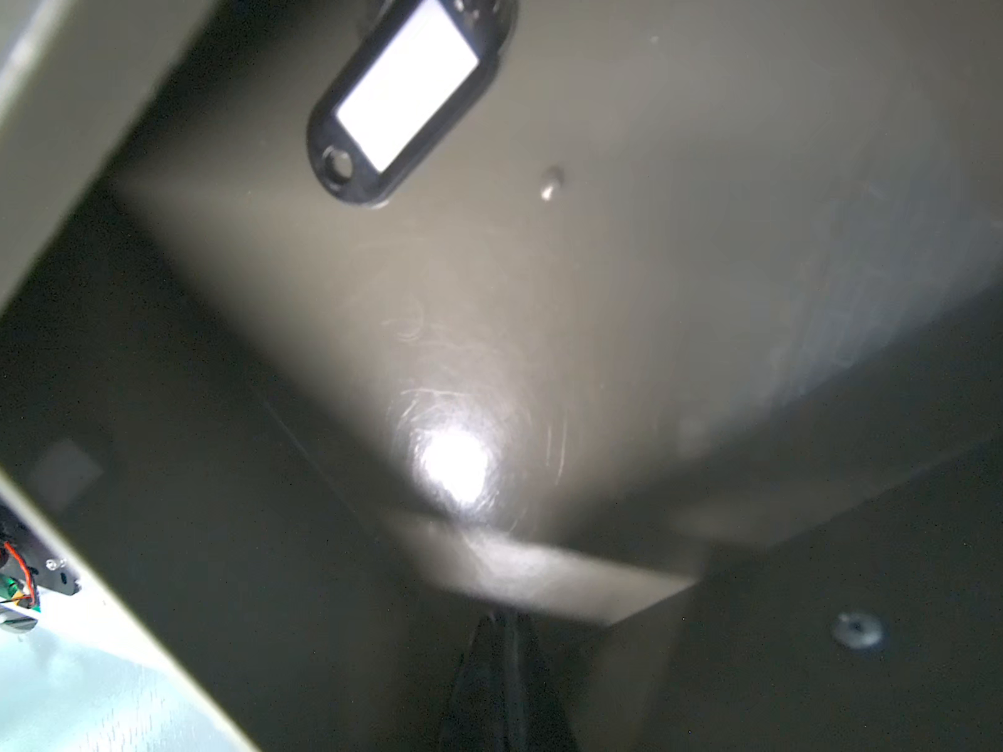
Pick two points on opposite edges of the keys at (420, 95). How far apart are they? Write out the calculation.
True size ≈ 2.0 cm
Edge pixels: (356, 50), (457, 121)
Apparent size = sqrt((457 - 356)^2 + (121 - 50)^2) = 123 px
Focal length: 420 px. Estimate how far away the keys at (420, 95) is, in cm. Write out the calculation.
Distance = focal length * true size / apparent size = 420 * 2.0 / 123 = 6.8 cm
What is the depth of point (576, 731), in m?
0.103
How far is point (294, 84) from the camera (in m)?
0.078
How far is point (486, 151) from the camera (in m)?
0.080
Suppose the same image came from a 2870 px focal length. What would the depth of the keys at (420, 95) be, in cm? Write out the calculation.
Distance = focal length * true size / apparent size = 2870 * 2.0 / 123 = 46.7 cm
